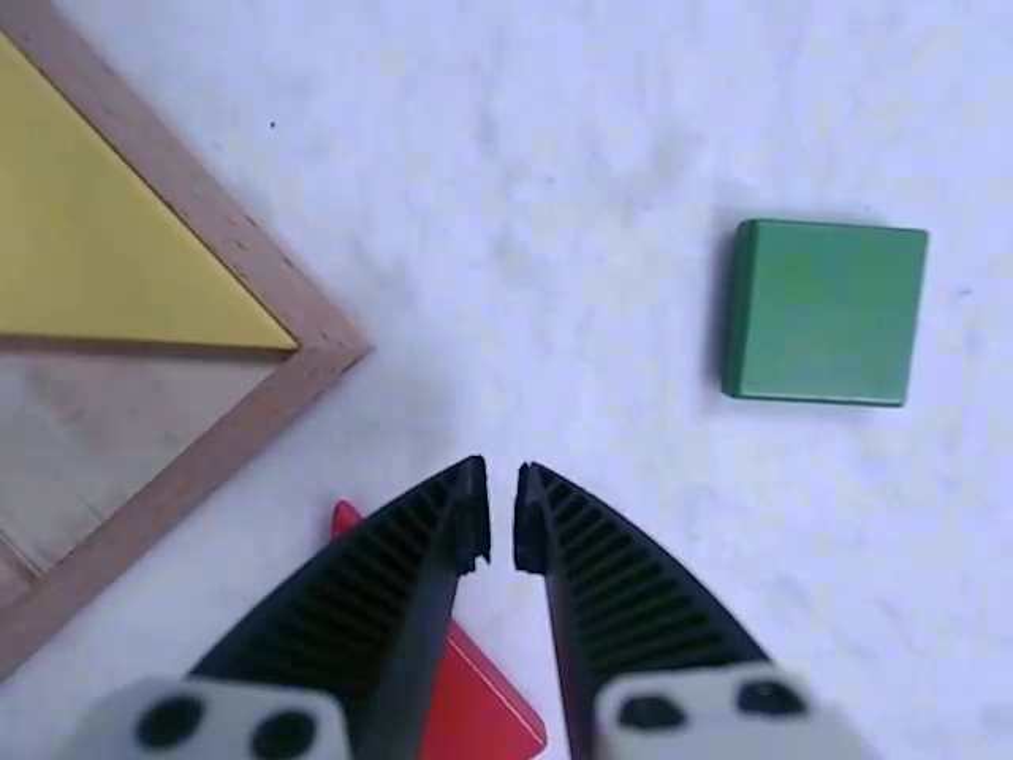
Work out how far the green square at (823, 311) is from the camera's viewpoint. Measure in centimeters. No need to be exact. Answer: Depth: 14 cm.
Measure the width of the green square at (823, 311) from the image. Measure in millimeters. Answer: roughly 36 mm
